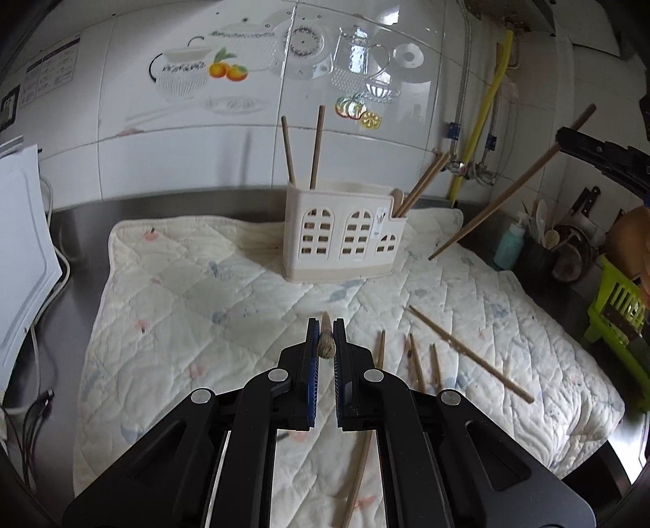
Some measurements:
**Question:** Between the spot at pixel (358, 114) and the spot at pixel (496, 419), which is at greater depth?
**Answer:** the spot at pixel (358, 114)

**Question:** Between the spot at pixel (202, 156) and the spot at pixel (441, 146), which is at greater depth?
**Answer:** the spot at pixel (441, 146)

**Question:** Between the spot at pixel (213, 321) and the spot at pixel (191, 201), which is at greater depth?
**Answer:** the spot at pixel (191, 201)

